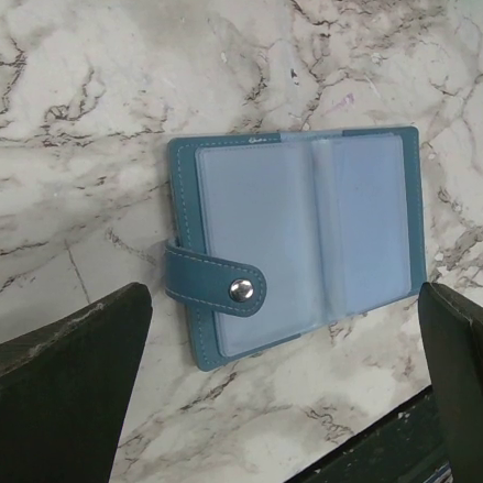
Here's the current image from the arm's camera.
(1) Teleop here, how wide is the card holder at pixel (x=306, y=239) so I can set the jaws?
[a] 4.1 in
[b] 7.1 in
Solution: a
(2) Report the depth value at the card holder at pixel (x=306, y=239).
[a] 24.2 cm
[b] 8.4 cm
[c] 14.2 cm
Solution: a
